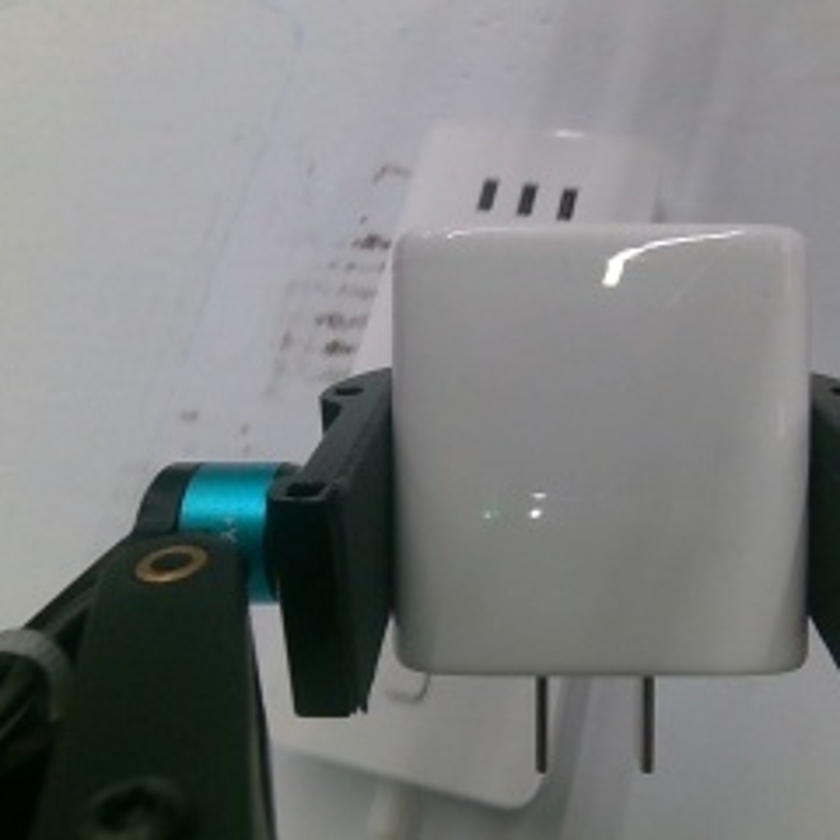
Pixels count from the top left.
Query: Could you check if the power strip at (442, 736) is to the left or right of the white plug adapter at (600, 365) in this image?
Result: left
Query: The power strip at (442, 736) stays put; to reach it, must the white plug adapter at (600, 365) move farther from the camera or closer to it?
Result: farther
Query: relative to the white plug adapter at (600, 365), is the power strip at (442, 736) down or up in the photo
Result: down
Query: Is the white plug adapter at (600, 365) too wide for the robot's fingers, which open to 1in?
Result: yes
